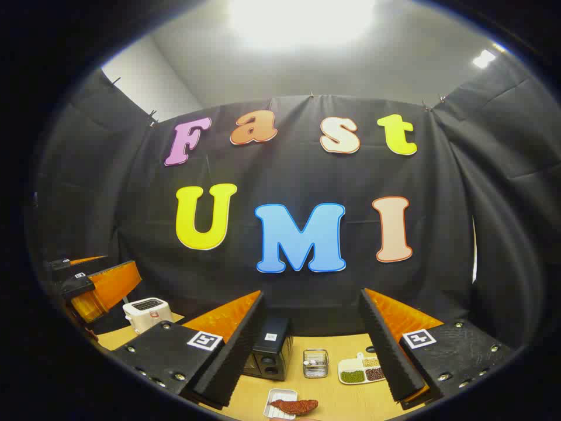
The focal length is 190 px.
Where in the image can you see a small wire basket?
(315,362)

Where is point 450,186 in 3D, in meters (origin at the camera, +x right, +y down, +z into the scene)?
(0.713, -0.125, 0.544)

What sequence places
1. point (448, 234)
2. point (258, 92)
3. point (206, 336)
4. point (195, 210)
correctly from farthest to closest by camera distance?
point (258, 92) → point (195, 210) → point (448, 234) → point (206, 336)

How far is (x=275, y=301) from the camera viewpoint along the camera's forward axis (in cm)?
66.0

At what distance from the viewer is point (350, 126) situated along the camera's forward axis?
73.4 centimetres

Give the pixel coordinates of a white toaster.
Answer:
(146,313)

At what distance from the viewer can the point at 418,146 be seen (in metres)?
0.65

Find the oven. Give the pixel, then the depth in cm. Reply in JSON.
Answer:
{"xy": [272, 351], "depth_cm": 33.2}

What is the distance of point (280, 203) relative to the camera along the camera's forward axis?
0.73m

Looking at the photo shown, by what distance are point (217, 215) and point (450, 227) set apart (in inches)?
39.01

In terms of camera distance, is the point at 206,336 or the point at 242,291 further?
the point at 242,291

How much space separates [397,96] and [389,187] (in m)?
1.80

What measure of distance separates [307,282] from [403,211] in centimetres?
49.8

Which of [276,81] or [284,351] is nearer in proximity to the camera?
[284,351]

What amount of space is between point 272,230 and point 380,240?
1.380ft

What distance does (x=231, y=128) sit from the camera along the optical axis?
875mm

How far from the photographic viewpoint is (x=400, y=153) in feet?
2.16

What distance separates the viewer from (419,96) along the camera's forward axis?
1306 millimetres

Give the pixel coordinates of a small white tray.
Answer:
(282, 393)

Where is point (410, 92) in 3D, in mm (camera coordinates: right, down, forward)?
(1384, -1580, 1312)

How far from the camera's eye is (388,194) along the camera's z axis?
0.65m
